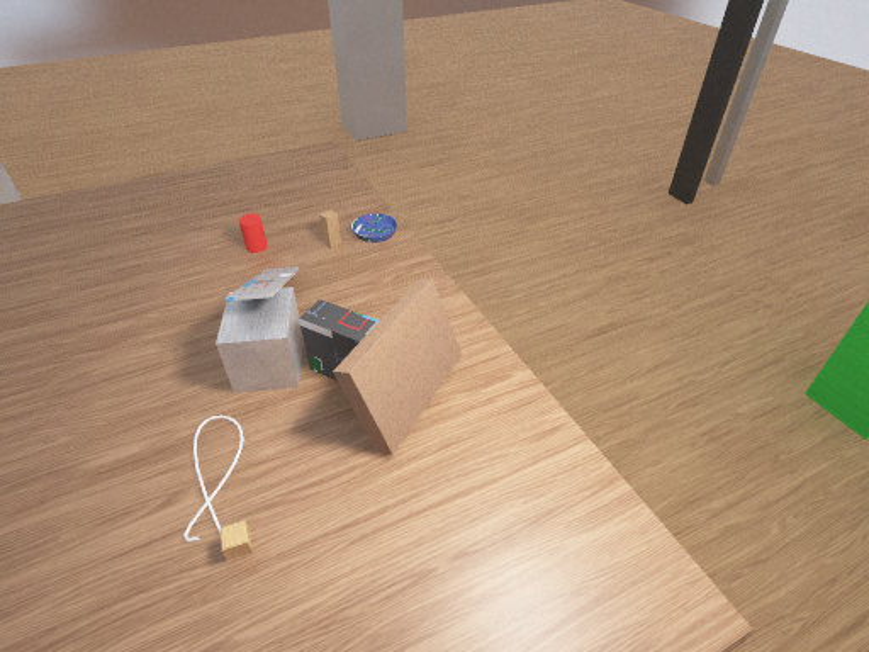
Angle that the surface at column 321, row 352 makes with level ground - 90 degrees
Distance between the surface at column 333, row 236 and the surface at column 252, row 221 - 5.1 in
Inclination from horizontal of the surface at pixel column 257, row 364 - 90 degrees
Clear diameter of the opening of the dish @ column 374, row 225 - 2.9 in
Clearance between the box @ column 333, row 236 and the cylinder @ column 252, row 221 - 3.7 in
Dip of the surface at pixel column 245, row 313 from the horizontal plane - 0 degrees
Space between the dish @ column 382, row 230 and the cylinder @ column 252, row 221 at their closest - 5.6 in
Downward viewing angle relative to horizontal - 42 degrees
